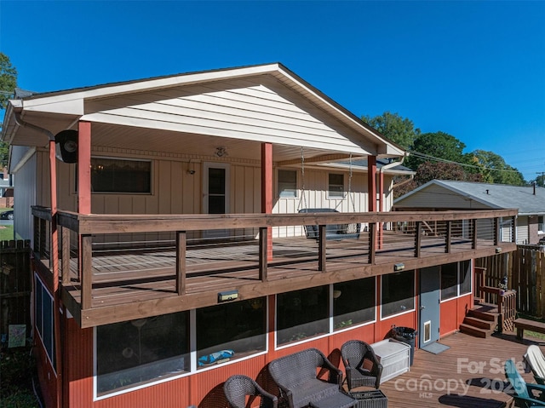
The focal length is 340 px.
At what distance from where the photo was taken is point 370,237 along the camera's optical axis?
5762mm

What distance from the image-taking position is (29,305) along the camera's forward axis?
7.46 metres

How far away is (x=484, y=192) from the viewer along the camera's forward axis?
61.8 feet

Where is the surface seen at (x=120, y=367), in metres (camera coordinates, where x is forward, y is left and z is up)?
(4.52, 2.05, -2.21)

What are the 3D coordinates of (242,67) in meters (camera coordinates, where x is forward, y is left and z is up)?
(5.57, 0.50, 2.26)

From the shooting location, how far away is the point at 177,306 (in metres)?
3.71

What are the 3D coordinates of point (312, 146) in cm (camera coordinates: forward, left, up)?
(679, -80, 116)

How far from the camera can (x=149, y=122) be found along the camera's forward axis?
493 cm

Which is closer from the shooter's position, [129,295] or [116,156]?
[129,295]

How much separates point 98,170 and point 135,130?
2.19m

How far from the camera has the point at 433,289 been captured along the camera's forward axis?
8.94 meters

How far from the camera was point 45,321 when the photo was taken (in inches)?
223

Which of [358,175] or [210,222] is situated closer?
[210,222]

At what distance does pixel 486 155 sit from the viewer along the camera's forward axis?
6162 cm

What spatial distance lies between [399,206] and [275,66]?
19448 millimetres

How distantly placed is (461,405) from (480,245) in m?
4.10

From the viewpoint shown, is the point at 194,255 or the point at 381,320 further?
the point at 381,320

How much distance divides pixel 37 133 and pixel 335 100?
5241 millimetres

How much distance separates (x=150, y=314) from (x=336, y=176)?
8758 millimetres

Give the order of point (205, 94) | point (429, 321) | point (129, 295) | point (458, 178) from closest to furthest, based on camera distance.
point (129, 295)
point (205, 94)
point (429, 321)
point (458, 178)

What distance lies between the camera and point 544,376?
21.4ft

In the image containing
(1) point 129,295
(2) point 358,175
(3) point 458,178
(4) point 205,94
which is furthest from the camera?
(3) point 458,178

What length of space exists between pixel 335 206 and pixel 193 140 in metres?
6.17
